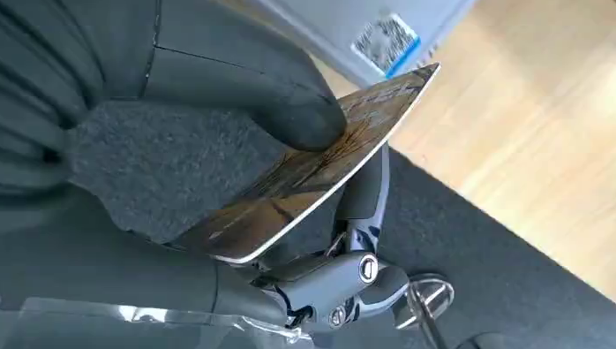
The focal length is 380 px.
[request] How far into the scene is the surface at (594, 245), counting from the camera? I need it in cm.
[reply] Close to 32.1 centimeters.
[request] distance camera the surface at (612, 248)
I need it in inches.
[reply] It's about 12.9 inches away.
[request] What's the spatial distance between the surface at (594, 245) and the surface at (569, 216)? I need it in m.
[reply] It comes to 0.057 meters.
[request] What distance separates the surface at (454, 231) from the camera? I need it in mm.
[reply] Its depth is about 1306 millimeters.
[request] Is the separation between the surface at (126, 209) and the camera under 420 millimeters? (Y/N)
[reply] N
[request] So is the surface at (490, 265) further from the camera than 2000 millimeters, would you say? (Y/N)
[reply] N
